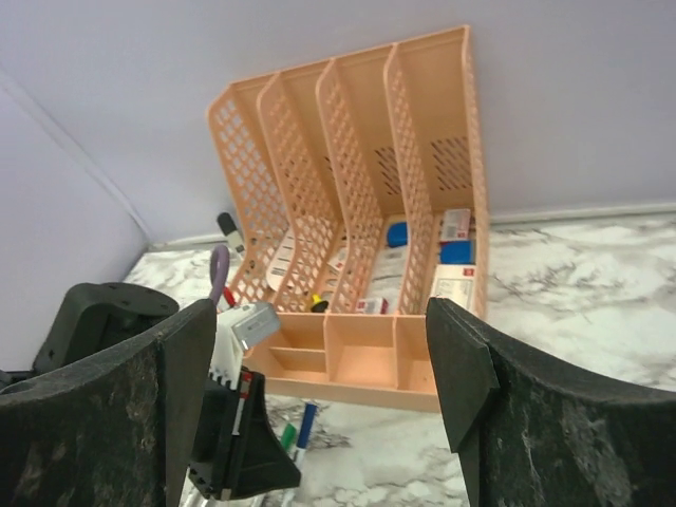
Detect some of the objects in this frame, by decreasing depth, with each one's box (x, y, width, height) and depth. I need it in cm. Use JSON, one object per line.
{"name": "white box", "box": [327, 246, 21, 29], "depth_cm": 63.0}
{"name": "orange plastic organizer", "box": [208, 26, 281, 385], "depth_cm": 62.8}
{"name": "blue object", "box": [387, 222, 21, 26], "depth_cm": 62.5}
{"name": "white box", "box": [439, 208, 32, 35], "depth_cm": 60.6}
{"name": "blue object", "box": [439, 240, 35, 24], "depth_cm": 55.9}
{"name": "white box", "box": [355, 297, 33, 18], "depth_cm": 53.3}
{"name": "white box", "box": [430, 265, 46, 48], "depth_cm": 50.4}
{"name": "blue object", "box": [297, 403, 20, 46], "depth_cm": 44.7}

